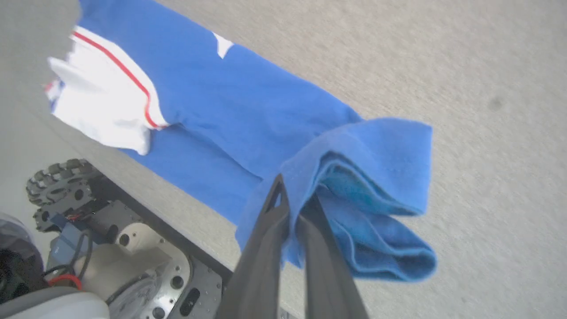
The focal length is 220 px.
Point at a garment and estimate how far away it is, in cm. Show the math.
Position in the image: (172, 82)
Edge pixels: (219, 213), (284, 71)
Span in pixels = √((284 - 219)² + (213 - 71)²) = 156 px
Actual span ≈ 15.1 cm
Distance from the camera = focal length · actual span / span in pixels = 220 · 15.1 / 156 = 21.3 cm
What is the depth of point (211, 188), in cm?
21.7
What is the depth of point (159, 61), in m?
0.21
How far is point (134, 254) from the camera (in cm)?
39.8
